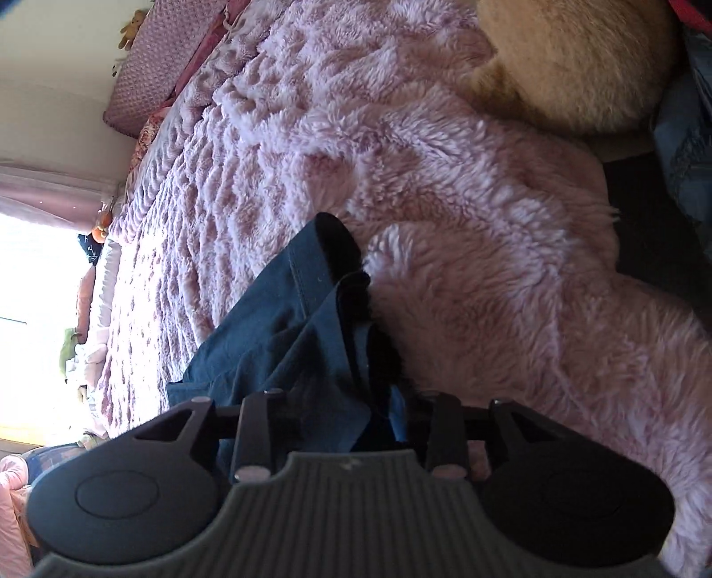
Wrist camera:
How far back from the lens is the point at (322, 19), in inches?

13.7

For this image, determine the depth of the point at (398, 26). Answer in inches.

9.7

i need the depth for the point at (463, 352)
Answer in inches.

5.4

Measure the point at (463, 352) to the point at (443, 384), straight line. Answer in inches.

0.7

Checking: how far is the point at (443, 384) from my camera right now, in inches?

5.5

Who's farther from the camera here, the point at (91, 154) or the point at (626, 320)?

point at (91, 154)

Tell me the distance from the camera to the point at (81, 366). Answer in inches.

51.4

